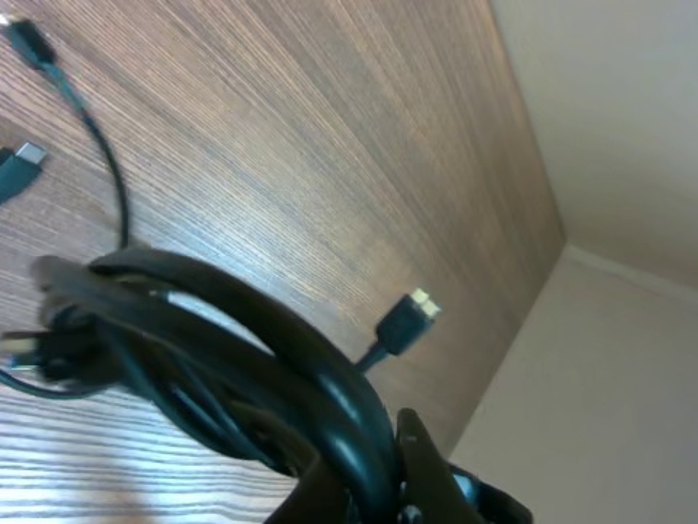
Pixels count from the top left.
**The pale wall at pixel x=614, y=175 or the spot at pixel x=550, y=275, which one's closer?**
The pale wall at pixel x=614, y=175 is in front.

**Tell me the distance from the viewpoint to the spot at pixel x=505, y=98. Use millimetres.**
Depth: 608 millimetres.

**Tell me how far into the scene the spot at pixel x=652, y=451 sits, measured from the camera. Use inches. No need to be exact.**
The camera is 31 inches from the spot at pixel x=652, y=451.

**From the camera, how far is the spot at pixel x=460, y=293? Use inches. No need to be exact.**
That's 28 inches.

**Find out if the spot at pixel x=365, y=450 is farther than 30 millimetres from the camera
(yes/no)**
yes

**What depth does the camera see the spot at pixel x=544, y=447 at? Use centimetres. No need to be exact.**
Estimated at 86 centimetres.

